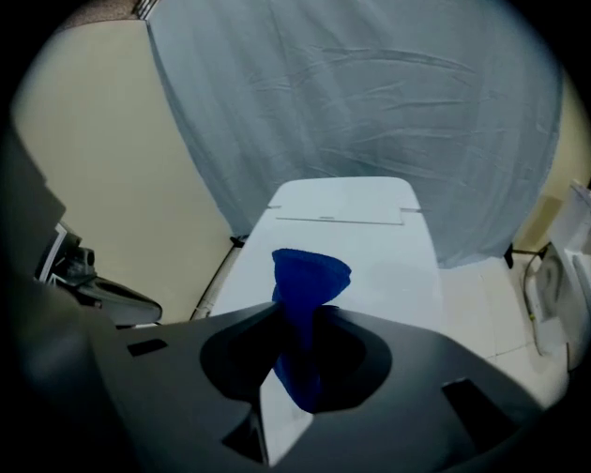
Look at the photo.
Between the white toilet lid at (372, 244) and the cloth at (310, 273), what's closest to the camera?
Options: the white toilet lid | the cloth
the cloth
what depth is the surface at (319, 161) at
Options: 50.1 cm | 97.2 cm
50.1 cm
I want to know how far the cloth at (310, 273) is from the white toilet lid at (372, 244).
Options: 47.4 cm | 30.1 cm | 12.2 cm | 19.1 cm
19.1 cm
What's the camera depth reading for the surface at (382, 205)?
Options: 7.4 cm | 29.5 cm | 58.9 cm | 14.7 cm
29.5 cm
